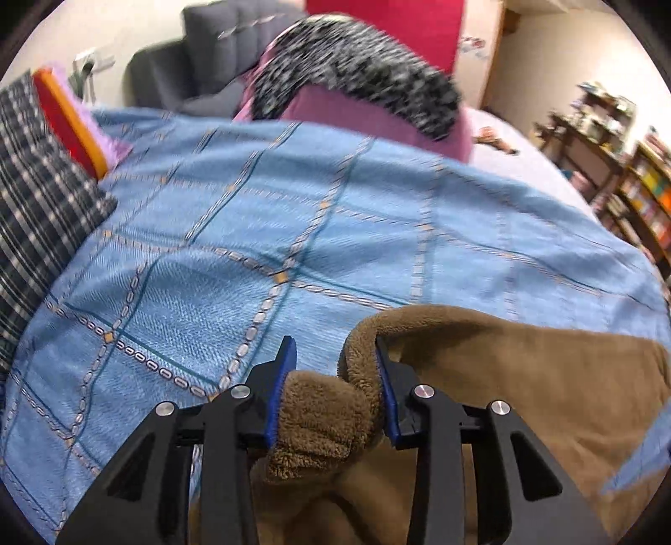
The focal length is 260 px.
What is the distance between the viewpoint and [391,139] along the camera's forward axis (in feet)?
2.13

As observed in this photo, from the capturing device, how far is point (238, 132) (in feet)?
1.22

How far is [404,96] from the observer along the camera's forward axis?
582 mm

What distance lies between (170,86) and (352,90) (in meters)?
0.65

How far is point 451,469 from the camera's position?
4.3 centimetres

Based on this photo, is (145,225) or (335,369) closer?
(335,369)

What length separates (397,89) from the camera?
0.57 metres

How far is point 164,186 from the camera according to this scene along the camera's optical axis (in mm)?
307

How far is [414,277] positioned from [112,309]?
31.3 cm

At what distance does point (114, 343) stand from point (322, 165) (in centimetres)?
33.4

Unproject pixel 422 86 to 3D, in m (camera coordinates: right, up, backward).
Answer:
(0.265, 0.557, -0.568)

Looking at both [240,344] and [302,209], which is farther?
[302,209]

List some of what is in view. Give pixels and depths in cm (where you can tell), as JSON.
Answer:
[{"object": "leopard-print throw", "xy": [356, 80], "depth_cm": 58.0}, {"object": "bed", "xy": [260, 218], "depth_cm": 28.0}, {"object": "brown fleece pants", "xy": [524, 377], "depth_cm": 17.5}, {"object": "plaid pillow", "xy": [37, 201]}]

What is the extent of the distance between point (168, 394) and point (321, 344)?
134 millimetres

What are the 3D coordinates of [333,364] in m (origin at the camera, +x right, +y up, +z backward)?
(0.002, -0.069, -0.196)

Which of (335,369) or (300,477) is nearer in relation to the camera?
(300,477)

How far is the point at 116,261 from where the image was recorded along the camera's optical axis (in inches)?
8.62

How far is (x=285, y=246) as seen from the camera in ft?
0.84
